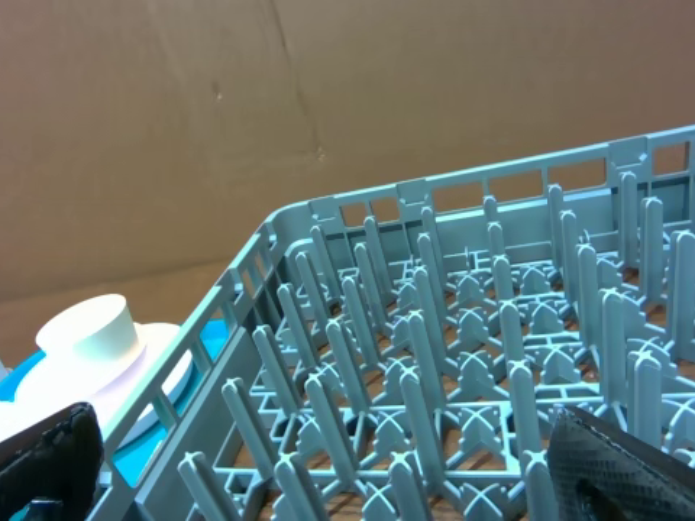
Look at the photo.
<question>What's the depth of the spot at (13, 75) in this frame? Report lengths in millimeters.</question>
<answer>620 millimeters</answer>
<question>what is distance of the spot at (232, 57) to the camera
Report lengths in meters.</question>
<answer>0.551 meters</answer>
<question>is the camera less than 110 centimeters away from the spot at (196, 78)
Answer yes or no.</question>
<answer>yes</answer>
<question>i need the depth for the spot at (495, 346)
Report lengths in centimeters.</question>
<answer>36.2 centimeters</answer>
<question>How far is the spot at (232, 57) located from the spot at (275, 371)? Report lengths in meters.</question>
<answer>0.400 meters</answer>
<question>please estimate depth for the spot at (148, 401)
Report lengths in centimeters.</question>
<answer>27.1 centimeters</answer>
